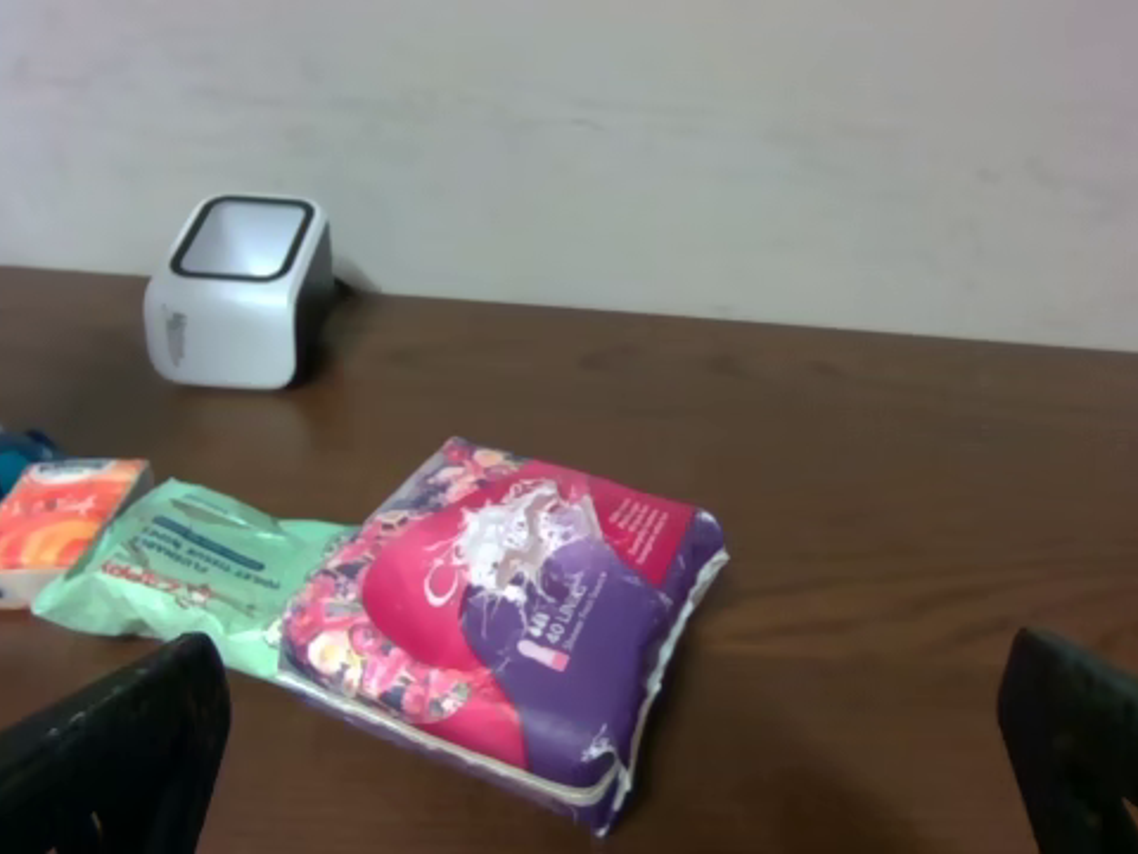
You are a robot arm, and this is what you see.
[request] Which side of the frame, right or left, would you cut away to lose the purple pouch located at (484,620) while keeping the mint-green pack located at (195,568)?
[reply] right
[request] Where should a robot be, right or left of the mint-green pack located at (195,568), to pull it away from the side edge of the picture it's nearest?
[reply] right
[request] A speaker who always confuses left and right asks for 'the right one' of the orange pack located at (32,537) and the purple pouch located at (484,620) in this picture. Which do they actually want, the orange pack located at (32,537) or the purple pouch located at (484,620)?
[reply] the orange pack
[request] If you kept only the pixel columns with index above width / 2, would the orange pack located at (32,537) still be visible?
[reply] no
